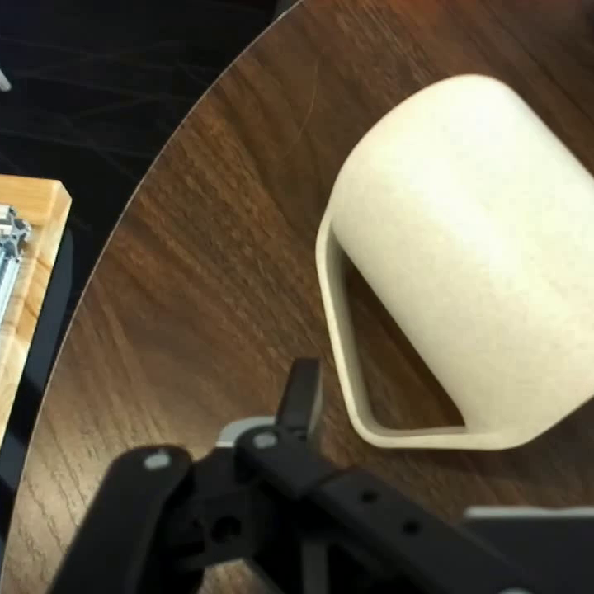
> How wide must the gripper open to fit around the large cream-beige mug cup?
4.2 in
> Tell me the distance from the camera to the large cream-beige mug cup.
6.1 in
